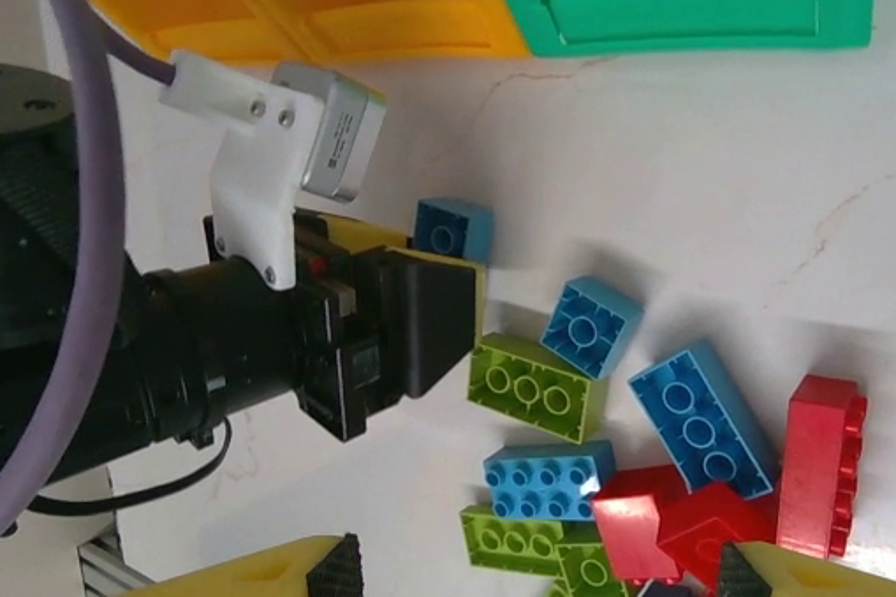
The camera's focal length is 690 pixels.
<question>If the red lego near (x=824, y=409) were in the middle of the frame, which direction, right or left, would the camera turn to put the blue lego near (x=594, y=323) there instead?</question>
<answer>Left.</answer>
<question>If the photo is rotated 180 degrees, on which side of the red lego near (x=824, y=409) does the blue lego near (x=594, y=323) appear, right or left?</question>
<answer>Right.</answer>
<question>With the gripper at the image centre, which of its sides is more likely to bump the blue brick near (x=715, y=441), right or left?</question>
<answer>Right.</answer>
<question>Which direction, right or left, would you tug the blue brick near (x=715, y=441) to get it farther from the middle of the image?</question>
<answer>Right.</answer>
